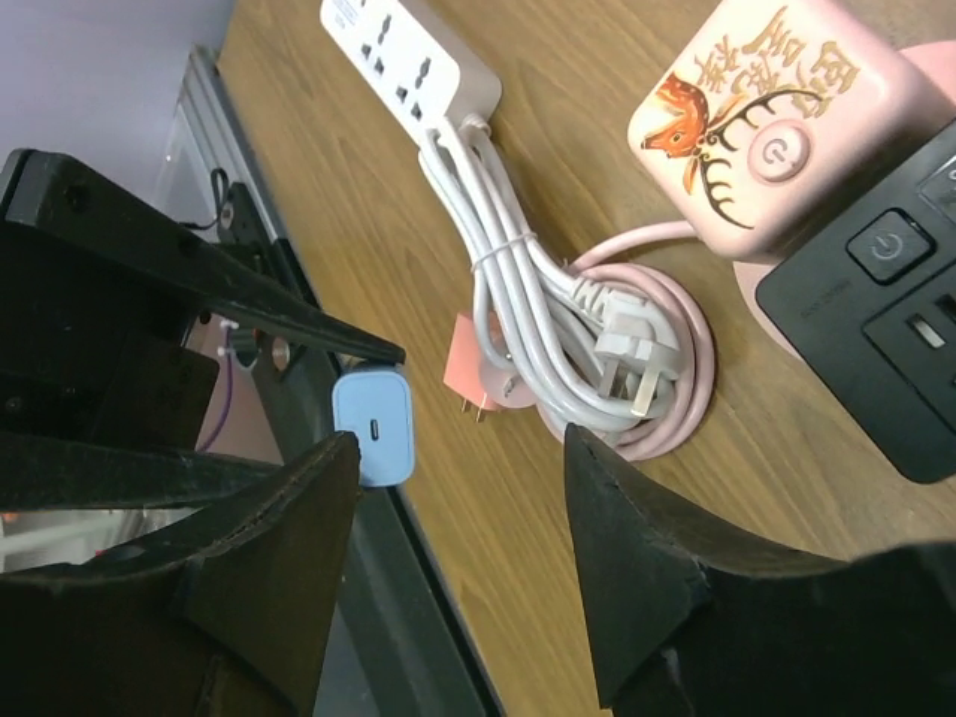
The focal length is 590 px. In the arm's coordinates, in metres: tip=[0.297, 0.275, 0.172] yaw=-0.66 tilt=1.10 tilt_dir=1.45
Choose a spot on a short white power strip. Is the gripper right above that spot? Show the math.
Short white power strip: pixel (420, 67)
Spot straight below the gripper: (699, 404)
Error right in the picture ≈ -0.141 m
Error up in the picture ≈ 0.179 m
Picture right, in the arm's axes = (cos(yaw), sin(yaw)) = (cos(-0.66), sin(-0.66)) = (0.790, -0.613)
Picture up, in the arm's axes = (-sin(yaw), cos(yaw)) = (0.613, 0.790)
Move = error right × picture right + error up × picture up = -0.141 × (0.790, -0.613) + 0.179 × (0.613, 0.790) = (-0.002, 0.228) m
New position = tip + move = (0.297, 0.275) + (-0.002, 0.228) = (0.295, 0.503) m
Length of the move = √((-0.002)² + 0.228²) = 0.228 m
Lined up (within 0.02 m)? 0.228 ≥ 0.02, so no
